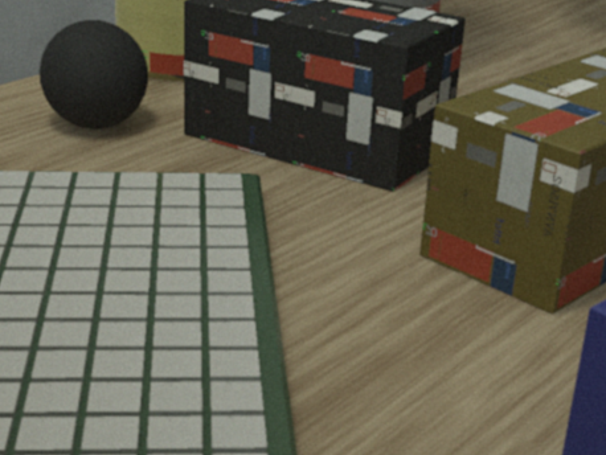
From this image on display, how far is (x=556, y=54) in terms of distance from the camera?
30.39 inches

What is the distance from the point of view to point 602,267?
0.47 m

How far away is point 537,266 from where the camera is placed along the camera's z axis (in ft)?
1.46

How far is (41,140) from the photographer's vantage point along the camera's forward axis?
1.926 feet

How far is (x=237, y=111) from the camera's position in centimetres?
57.9

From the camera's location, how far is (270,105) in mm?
567

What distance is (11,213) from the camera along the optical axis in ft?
1.53

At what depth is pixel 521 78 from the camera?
49.3cm
